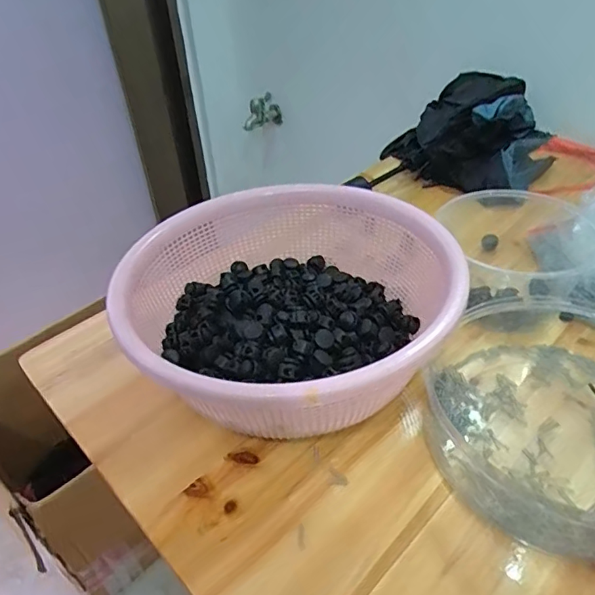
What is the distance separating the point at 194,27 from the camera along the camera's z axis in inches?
60.73

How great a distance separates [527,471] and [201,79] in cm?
154.0

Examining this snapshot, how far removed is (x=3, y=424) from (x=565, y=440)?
1257 millimetres

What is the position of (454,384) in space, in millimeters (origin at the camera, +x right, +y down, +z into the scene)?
(133, 74, 426)

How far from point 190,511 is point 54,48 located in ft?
1.074

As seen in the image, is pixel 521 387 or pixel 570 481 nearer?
pixel 570 481

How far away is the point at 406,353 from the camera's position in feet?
1.075

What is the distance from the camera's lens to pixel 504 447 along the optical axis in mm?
375

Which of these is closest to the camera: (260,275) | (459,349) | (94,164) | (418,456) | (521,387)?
(418,456)

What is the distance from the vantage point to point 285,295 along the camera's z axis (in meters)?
0.473

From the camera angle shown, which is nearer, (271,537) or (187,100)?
(271,537)

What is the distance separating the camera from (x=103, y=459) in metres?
0.402

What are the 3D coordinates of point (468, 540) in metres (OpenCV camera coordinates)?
(0.111, 0.158, 0.328)

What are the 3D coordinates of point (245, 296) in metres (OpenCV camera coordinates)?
(-0.048, -0.001, 0.463)

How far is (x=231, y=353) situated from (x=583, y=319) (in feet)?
1.089

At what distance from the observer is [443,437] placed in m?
0.388

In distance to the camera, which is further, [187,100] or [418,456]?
[187,100]

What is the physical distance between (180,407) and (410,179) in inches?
18.96

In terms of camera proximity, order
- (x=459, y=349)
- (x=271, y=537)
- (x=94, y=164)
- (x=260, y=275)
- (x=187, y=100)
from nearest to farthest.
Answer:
(x=271, y=537)
(x=459, y=349)
(x=260, y=275)
(x=94, y=164)
(x=187, y=100)

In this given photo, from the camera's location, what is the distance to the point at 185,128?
6.202 feet

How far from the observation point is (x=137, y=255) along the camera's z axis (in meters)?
0.448

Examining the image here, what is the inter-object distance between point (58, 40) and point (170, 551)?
34.1 cm

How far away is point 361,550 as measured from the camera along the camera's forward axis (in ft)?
1.082
